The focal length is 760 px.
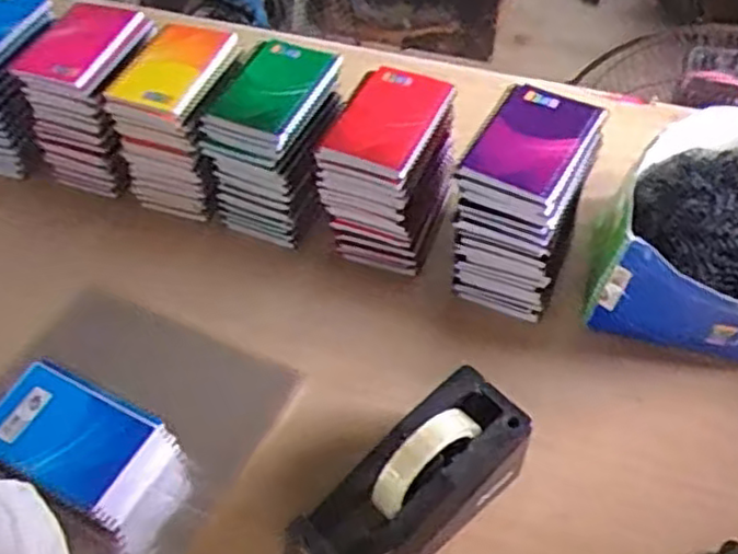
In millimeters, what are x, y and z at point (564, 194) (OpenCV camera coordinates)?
(173, -73, 670)

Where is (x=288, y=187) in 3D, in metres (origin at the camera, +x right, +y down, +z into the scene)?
(-0.083, -0.092, 0.780)

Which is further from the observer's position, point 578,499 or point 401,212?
point 401,212

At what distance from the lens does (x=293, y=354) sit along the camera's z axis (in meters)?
0.742

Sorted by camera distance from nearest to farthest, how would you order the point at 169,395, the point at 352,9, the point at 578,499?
the point at 578,499, the point at 169,395, the point at 352,9

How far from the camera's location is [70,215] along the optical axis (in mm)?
904

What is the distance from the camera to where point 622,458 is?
672 millimetres

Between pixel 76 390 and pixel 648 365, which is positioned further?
pixel 648 365

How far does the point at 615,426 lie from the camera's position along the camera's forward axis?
27.21 inches

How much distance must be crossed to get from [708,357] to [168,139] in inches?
23.04

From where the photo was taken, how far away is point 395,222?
2.471 ft

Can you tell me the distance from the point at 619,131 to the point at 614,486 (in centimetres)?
49.4

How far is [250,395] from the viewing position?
2.350 ft

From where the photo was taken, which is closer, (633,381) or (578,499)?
(578,499)

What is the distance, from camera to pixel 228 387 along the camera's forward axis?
0.721 metres

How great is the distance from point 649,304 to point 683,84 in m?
0.569

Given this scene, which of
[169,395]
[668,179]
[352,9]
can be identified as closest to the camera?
[169,395]

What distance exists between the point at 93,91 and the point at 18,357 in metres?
0.285

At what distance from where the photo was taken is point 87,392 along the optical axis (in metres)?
0.662

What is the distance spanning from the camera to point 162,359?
0.743 meters

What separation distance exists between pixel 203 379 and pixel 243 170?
21.9 centimetres

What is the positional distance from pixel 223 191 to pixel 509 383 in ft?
1.213

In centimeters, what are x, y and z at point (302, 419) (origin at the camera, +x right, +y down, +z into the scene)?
(-6.1, 13.2, 69.9)
